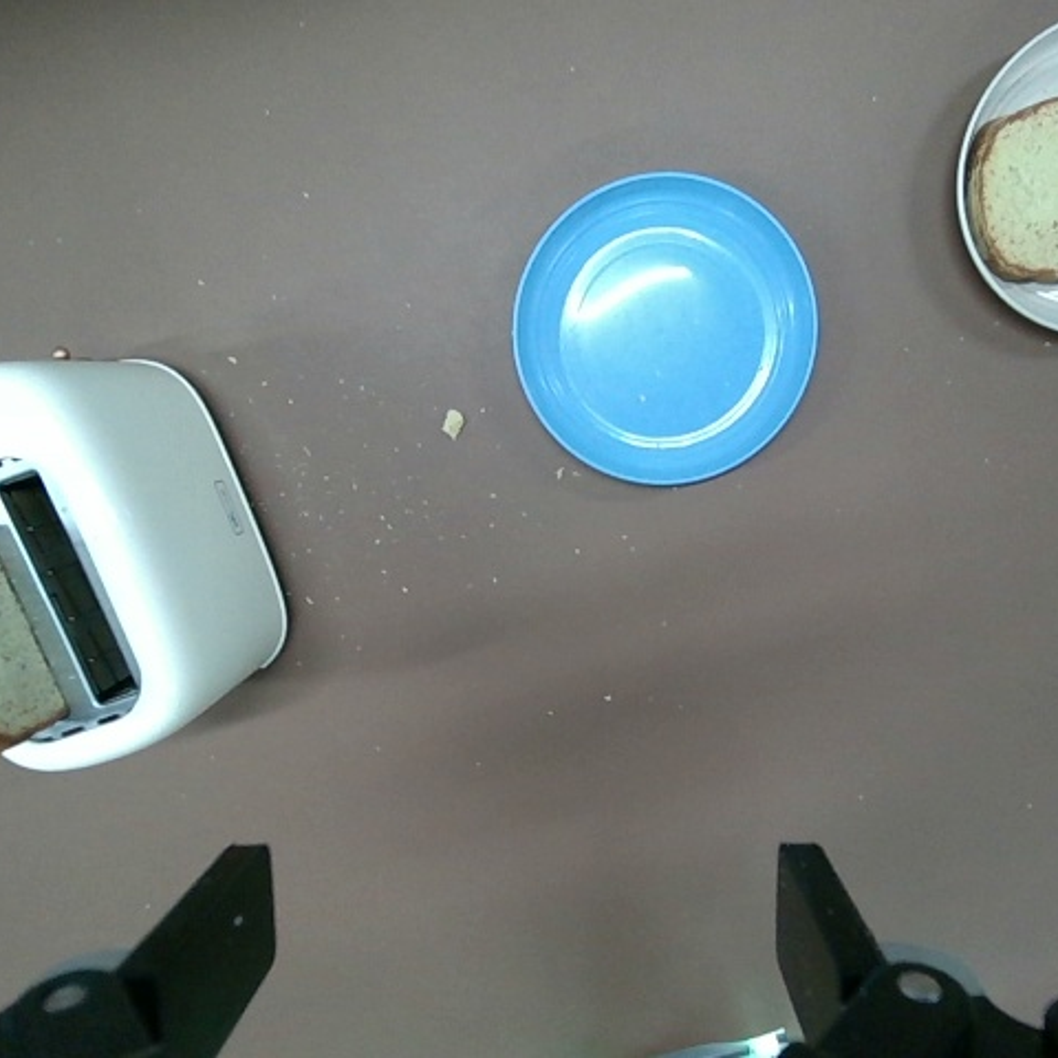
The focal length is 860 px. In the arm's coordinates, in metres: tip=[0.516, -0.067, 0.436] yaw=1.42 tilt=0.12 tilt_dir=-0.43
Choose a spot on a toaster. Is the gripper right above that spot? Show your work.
Toaster: at (93, 468)
Where the gripper would land: (589, 496)
Gap right in the image ~ -0.254 m
Gap up in the image ~ 0.043 m
Image right, in the arm's axes = (cos(yaw), sin(yaw)) = (cos(1.42), sin(1.42)) = (0.150, 0.989)
Image up, in the arm's axes = (-sin(yaw), cos(yaw)) = (-0.989, 0.150)
Move = gap right * image right + gap up * image up = -0.254 * (0.150, 0.989) + 0.043 * (-0.989, 0.150) = (-0.081, -0.245) m
Target = tip + move = (0.516, -0.067) + (-0.081, -0.245) = (0.435, -0.312) m
Length of the move = sqrt((-0.081)**2 + (-0.245)**2) = 0.258 m
Lined up (within 0.02 m)? 0.258 >= 0.02, so no
